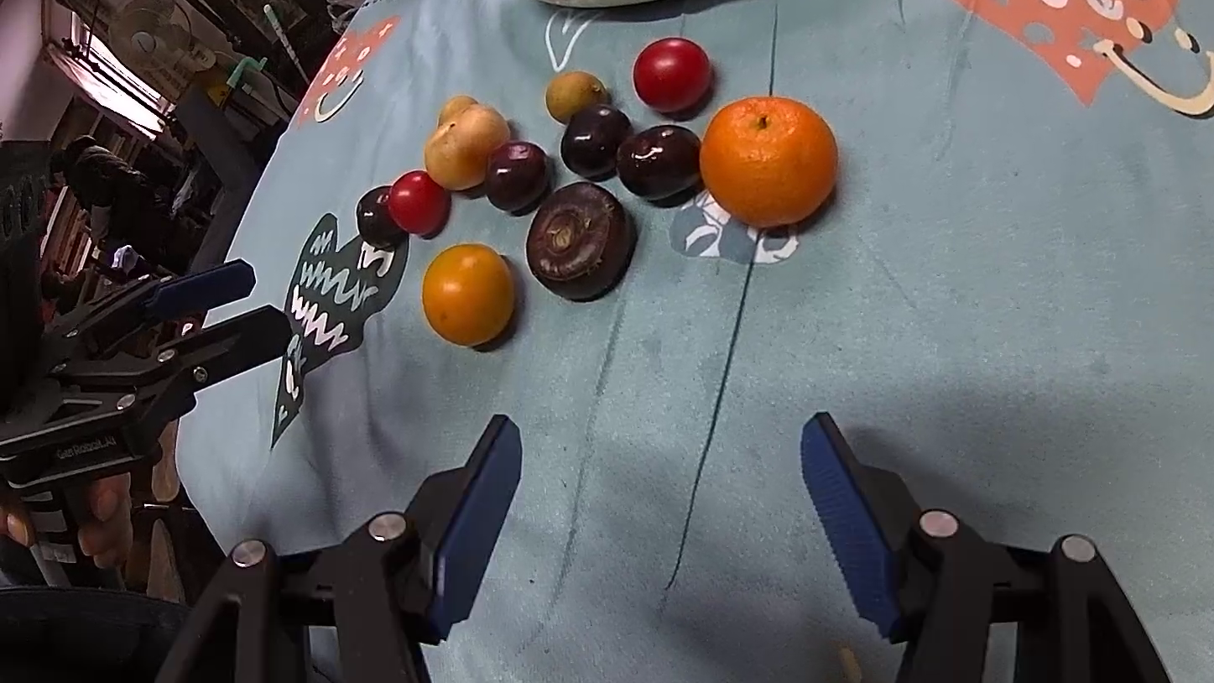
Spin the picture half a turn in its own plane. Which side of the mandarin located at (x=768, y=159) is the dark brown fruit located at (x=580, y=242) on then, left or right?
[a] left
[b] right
[b]
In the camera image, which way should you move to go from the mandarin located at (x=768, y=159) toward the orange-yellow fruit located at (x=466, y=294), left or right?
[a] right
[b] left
[b]
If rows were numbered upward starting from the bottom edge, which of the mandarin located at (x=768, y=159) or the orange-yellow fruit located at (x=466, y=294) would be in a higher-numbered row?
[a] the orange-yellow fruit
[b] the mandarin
[b]
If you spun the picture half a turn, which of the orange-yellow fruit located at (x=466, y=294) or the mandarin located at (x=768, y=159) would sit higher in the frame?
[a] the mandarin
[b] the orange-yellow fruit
[b]
